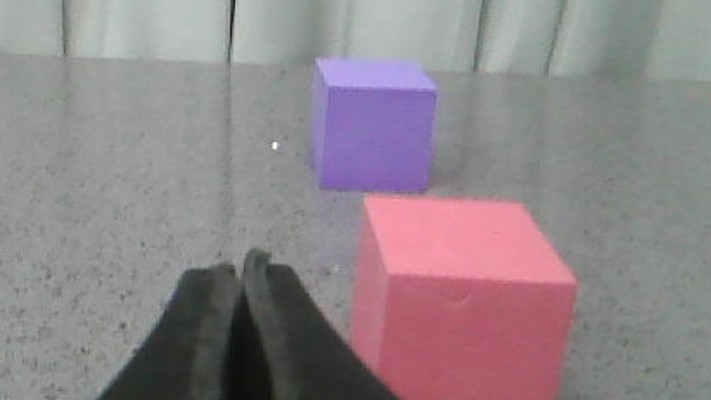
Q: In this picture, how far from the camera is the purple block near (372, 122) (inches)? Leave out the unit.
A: 18.3
